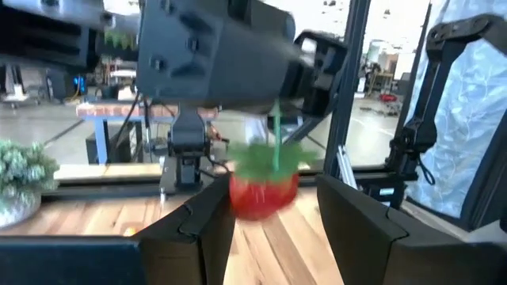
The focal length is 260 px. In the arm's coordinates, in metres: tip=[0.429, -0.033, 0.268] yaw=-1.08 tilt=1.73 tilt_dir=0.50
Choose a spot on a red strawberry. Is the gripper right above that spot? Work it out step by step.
Red strawberry: pixel (263, 195)
Where the gripper would land: (278, 189)
Error right in the picture: about -0.007 m
Error up in the picture: about -0.013 m
Picture right, in the arm's axes = (cos(yaw), sin(yaw)) = (cos(-1.08), sin(-1.08)) = (0.471, -0.882)
Picture up, in the arm's axes = (-sin(yaw), cos(yaw)) = (0.882, 0.471)
Move = error right * picture right + error up * picture up = -0.007 * (0.471, -0.882) + (-0.013) * (0.882, 0.471) = (-0.015, 0.000) m
Goal = tip + move = (0.429, -0.033) + (-0.015, 0.000) = (0.414, -0.033) m
Distance to move = sqrt((-0.015)^2 + 0.000^2) = 0.015 m
Lined up (within 0.02 m)? 0.015 < 0.02, so yes
